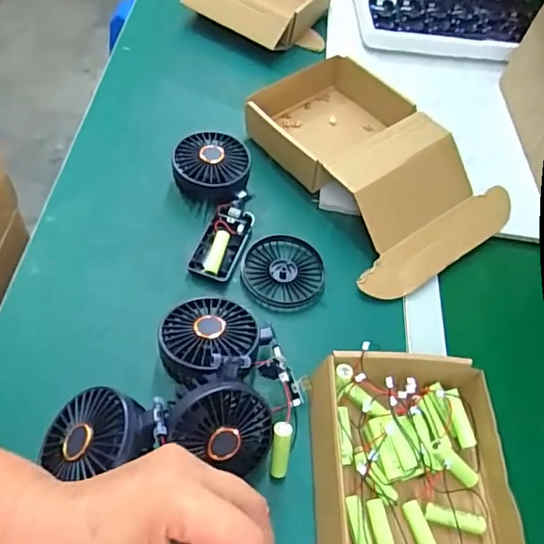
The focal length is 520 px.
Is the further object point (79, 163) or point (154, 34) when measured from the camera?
point (154, 34)

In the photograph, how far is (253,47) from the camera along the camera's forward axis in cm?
74.8

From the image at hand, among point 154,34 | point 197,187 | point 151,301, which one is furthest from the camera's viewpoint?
point 154,34

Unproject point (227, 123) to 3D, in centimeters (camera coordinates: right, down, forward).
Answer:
(-5.8, -19.0, 66.4)

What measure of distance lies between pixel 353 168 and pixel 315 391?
0.815 ft

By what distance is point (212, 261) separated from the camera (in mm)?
534

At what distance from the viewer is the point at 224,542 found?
21.4 cm

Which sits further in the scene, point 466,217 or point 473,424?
point 466,217

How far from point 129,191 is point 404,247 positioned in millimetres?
316

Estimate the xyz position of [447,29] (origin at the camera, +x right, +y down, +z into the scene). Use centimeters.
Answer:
(26.7, -36.8, 78.5)

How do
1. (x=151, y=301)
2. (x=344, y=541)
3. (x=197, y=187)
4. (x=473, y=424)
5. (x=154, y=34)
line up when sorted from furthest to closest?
1. (x=154, y=34)
2. (x=197, y=187)
3. (x=151, y=301)
4. (x=473, y=424)
5. (x=344, y=541)

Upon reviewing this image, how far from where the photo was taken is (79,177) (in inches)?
23.35

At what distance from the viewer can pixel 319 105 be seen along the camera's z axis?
697 millimetres

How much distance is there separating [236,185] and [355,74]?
24.0 centimetres

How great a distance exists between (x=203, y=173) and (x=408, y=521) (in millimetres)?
391

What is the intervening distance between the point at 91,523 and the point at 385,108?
0.605 metres

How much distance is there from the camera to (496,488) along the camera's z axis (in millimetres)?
421

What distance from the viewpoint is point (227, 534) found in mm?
215

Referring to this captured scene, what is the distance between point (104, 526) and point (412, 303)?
0.406 m

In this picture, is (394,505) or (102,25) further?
(102,25)

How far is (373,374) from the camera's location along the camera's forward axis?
44.5 cm

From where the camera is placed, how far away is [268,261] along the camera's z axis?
551 millimetres

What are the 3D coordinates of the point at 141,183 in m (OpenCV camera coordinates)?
(-0.151, -0.102, 0.596)
